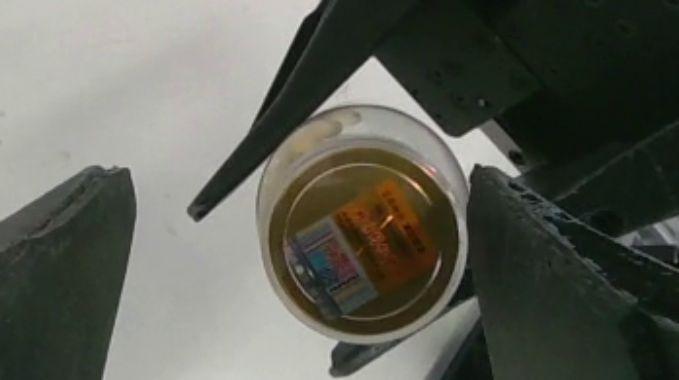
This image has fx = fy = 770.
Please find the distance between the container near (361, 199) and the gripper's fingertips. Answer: 0.5 in
